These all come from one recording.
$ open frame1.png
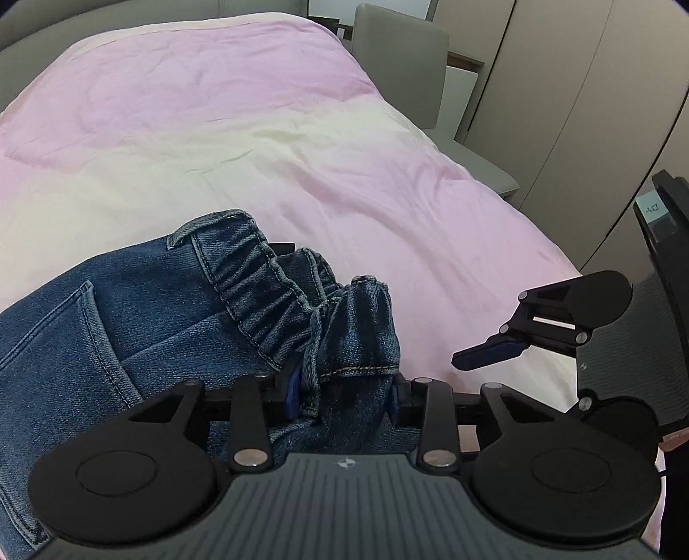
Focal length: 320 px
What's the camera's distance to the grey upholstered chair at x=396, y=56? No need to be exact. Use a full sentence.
From where the picture was taken, the grey upholstered chair at x=396, y=56 is about 77 cm away.

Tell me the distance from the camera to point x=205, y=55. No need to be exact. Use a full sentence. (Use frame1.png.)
The camera depth at point x=205, y=55 is 45 cm.

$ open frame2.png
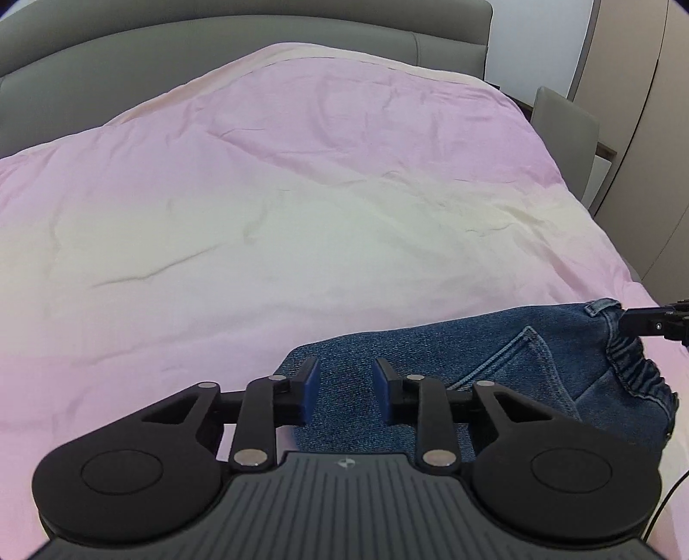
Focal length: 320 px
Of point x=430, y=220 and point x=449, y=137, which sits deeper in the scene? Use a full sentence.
Measured from the camera, the farther of point x=430, y=220 and point x=449, y=137 is point x=449, y=137.

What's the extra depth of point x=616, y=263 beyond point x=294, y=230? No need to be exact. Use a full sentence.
The extra depth of point x=616, y=263 over point x=294, y=230 is 8 cm.

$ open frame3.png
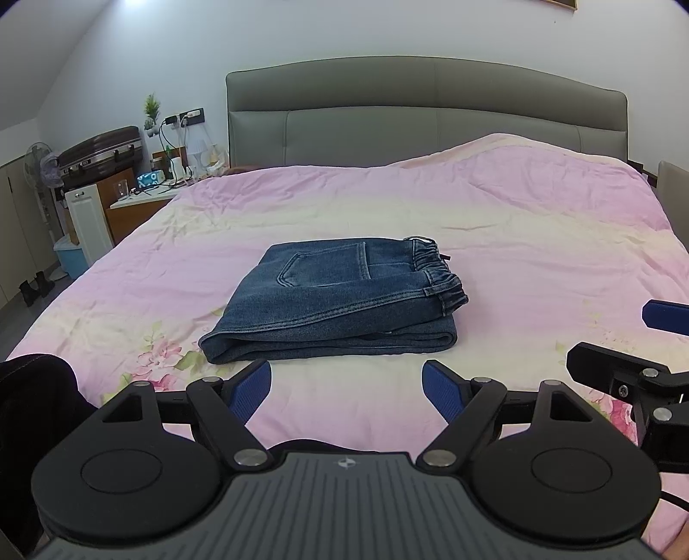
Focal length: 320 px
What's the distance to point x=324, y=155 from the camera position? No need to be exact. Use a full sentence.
In this image, the depth of point x=324, y=155 is roughly 119 cm.

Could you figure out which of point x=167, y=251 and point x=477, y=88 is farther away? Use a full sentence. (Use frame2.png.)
Given point x=167, y=251 and point x=477, y=88, the farther one from the lens is point x=477, y=88.

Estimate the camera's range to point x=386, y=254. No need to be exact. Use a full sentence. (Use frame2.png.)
Point x=386, y=254 lies at roughly 31 cm from the camera.

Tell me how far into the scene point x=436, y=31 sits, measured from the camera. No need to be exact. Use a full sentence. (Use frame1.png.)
Along the camera's viewing axis, point x=436, y=31 is 77 cm out.

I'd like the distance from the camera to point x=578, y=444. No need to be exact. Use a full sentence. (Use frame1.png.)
Point x=578, y=444 has a depth from the camera of 5 cm.

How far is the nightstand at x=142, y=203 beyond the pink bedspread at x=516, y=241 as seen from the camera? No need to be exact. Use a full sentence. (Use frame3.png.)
The depth offset of the nightstand at x=142, y=203 relative to the pink bedspread at x=516, y=241 is 67 cm.

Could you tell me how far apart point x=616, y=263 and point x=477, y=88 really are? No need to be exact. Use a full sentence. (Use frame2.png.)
The straight-line distance between point x=616, y=263 and point x=477, y=88 is 55 cm.

